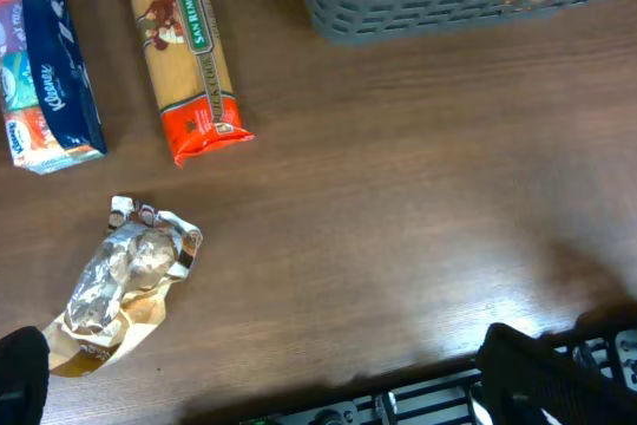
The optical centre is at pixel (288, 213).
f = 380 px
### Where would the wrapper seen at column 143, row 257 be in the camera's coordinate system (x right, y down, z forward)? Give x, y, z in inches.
[-5.4, 1.7, 14.3]

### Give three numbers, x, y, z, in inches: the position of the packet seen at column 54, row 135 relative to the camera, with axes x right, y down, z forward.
[-8.6, -2.9, 14.1]

